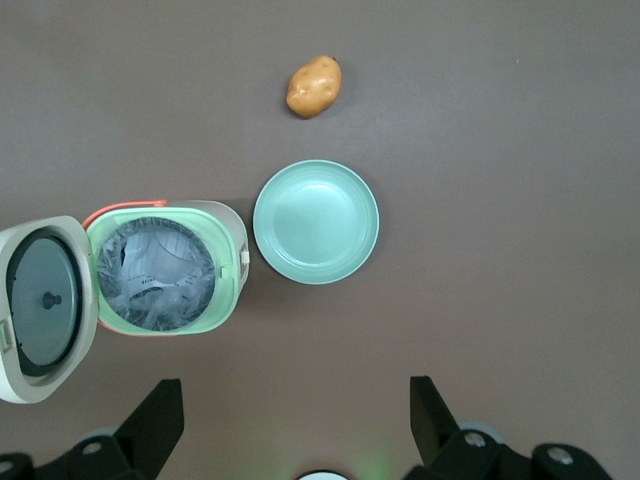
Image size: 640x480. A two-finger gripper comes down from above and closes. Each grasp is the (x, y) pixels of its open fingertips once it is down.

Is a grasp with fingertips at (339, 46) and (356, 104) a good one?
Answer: No

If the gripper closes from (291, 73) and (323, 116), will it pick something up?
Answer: Yes

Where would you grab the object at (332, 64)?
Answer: [[298, 64], [331, 114]]

